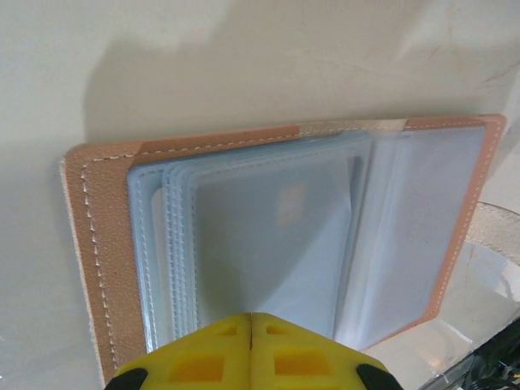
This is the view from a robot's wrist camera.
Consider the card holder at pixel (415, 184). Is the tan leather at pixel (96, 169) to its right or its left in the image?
Left

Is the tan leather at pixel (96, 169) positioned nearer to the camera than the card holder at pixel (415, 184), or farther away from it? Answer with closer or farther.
Closer

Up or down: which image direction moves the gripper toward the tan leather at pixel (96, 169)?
Up

